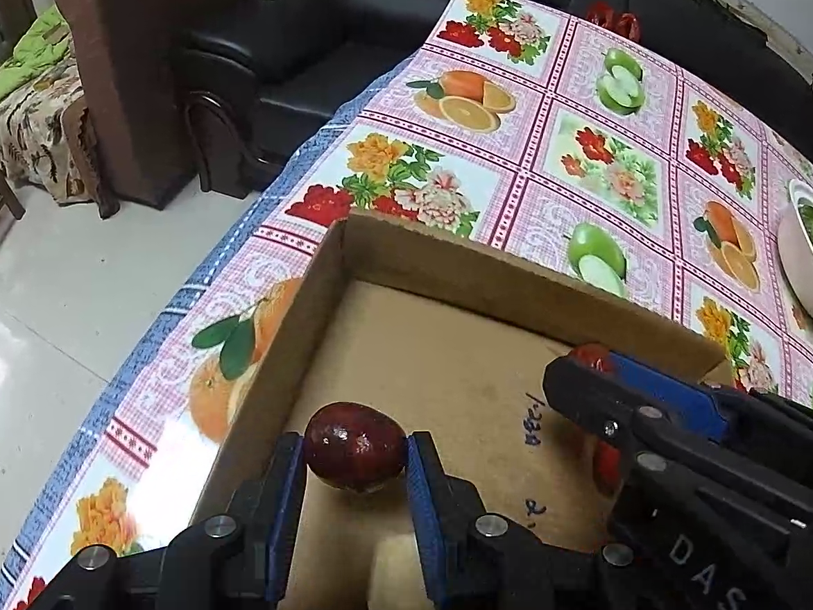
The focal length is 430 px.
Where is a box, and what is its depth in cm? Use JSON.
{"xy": [515, 282], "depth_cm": 16.8}
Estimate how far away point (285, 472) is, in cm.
10.0
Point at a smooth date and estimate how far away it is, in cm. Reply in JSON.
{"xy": [353, 445], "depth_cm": 10.9}
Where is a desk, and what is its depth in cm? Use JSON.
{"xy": [619, 157], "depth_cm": 26.6}
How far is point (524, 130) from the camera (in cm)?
26.7
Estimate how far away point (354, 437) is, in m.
0.11
